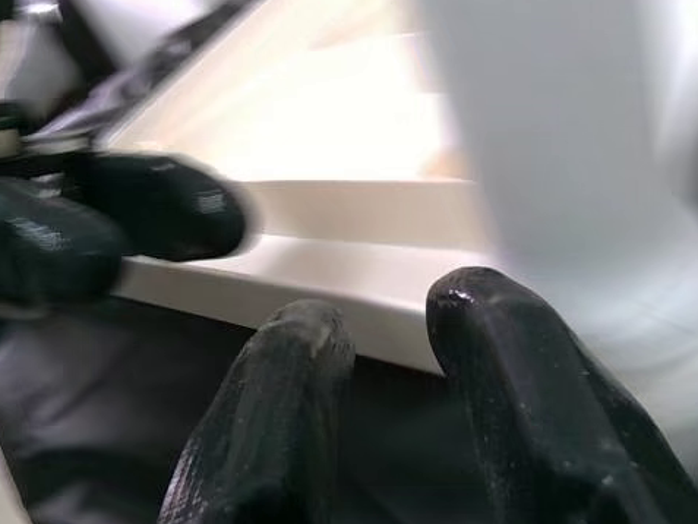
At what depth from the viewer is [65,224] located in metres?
0.10

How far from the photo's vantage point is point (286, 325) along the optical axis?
0.08 meters

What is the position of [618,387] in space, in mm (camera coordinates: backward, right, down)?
(-67, 30, 14)

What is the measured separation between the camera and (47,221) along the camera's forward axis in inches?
4.07

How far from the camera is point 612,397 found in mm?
65

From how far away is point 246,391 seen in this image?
0.231 feet

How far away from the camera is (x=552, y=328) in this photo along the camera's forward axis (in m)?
0.07

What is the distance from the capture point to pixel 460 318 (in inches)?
3.29

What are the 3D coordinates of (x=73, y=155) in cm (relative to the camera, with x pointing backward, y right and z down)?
(-17.5, -8.2, -3.2)

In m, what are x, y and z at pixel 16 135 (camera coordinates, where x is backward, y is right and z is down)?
(-0.171, -0.097, -0.037)

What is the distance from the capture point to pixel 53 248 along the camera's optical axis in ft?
0.34

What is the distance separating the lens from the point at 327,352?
78mm
